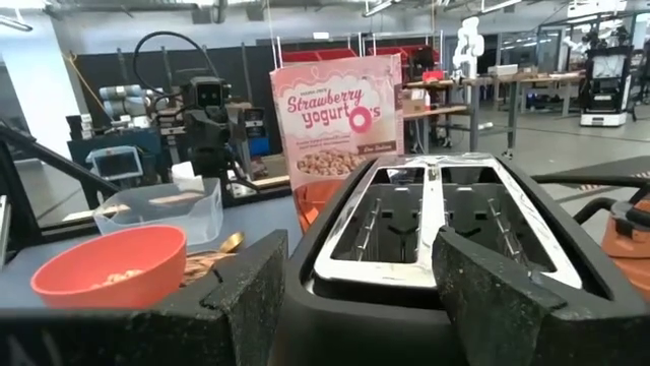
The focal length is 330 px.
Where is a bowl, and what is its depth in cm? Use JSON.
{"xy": [145, 248], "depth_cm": 42.6}
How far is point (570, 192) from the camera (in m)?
2.556
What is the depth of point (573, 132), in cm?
434.3
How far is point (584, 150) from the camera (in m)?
3.508
